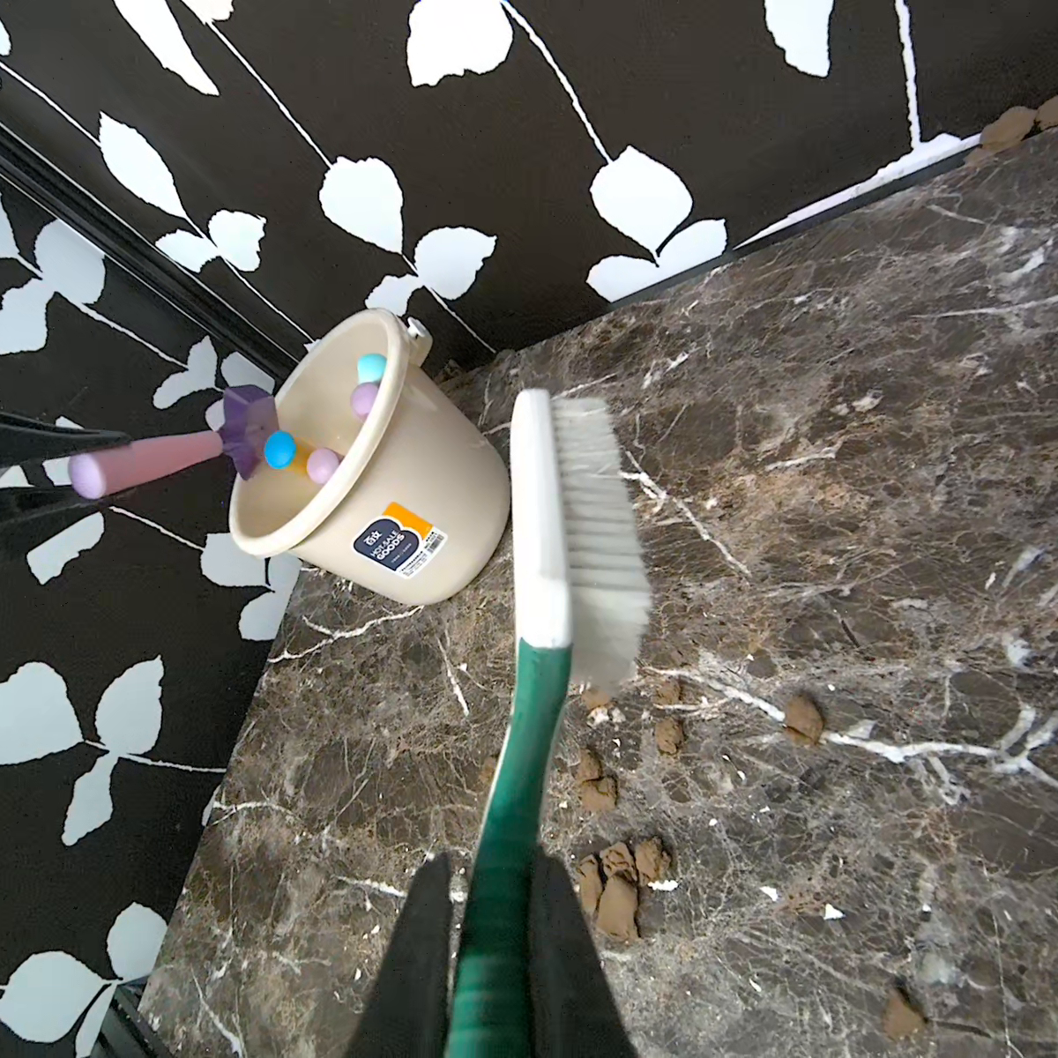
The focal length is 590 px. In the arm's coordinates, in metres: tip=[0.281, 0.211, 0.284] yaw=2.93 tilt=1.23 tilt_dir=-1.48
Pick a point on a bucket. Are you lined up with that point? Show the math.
Bucket: pixel (428, 513)
Spot straight below the gripper: (890, 980)
Error right in the image ≈ -0.201 m
Error up in the image ≈ 0.286 m
Image right, in the arm's axes = (cos(yaw), sin(yaw)) = (cos(2.93), sin(2.93)) = (-0.978, 0.210)
Image up, in the arm's axes = (-sin(yaw), cos(yaw)) = (-0.210, -0.978)
Move = error right × image right + error up × image up = -0.201 × (-0.978, 0.210) + 0.286 × (-0.210, -0.978) = (0.137, -0.322) m
Target = tip + move = (0.281, 0.211) + (0.137, -0.322) = (0.418, -0.111) m
Length of the move = √(0.137² + (-0.322)²) = 0.350 m
Lined up (within 0.02 m)? 0.350 ≥ 0.02, so no
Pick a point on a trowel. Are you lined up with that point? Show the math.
Trowel: pixel (160, 457)
Spot straight below the gripper: (890, 980)
Error right in the image ≈ -0.245 m
Error up in the image ≈ 0.236 m
Image right, in the arm's axes = (cos(yaw), sin(yaw)) = (cos(2.93), sin(2.93)) = (-0.978, 0.210)
Image up, in the arm's axes = (-sin(yaw), cos(yaw)) = (-0.210, -0.978)
Move = error right × image right + error up × image up = -0.245 × (-0.978, 0.210) + 0.236 × (-0.210, -0.978) = (0.190, -0.282) m
Target = tip + move = (0.281, 0.211) + (0.190, -0.282) = (0.471, -0.071) m
Length of the move = √(0.190² + (-0.282)²) = 0.340 m
Lined up (within 0.02 m)? 0.340 ≥ 0.02, so no
